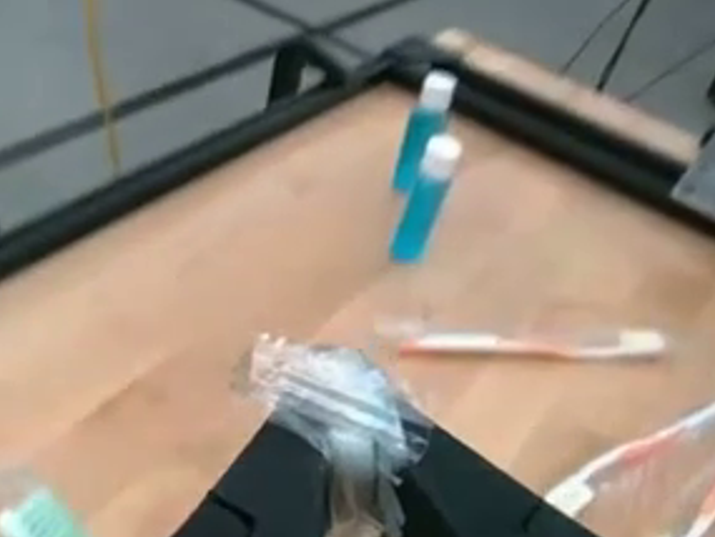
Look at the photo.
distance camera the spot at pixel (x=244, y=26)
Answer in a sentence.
Judging by eye, the spot at pixel (x=244, y=26) is 301.9 centimetres from the camera.
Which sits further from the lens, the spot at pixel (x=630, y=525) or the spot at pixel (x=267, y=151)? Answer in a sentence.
From the camera's viewpoint, the farther of the spot at pixel (x=267, y=151) and the spot at pixel (x=630, y=525) is the spot at pixel (x=267, y=151).
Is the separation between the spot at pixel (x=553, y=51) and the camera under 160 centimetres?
No
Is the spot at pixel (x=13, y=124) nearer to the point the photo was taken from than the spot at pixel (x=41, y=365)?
No
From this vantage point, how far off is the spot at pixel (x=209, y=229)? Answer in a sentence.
From the lens, the spot at pixel (x=209, y=229) is about 56.9 centimetres away.
